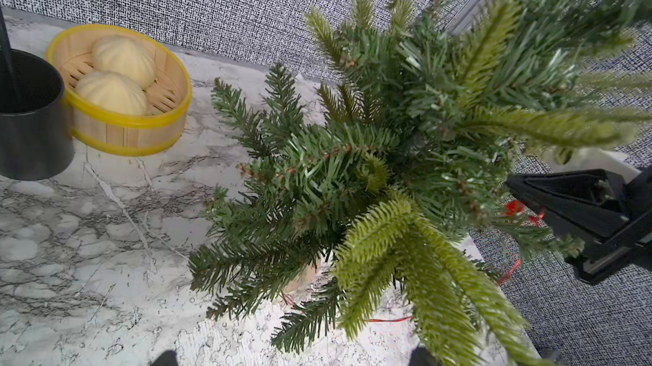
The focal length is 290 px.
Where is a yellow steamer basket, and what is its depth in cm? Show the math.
Position in the image: (122, 135)
Opposite edges: (102, 24), (148, 154)
Span in pixels = sqrt((148 - 102)^2 + (154 - 24)^2) = 138 px
True span ≈ 17.5 cm
Depth = focal length * true span / span in pixels = 290 * 17.5 / 138 = 36.8 cm
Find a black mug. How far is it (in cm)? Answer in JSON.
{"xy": [22, 133], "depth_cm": 26.1}
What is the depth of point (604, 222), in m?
0.220
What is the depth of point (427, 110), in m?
0.152
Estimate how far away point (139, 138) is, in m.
0.360
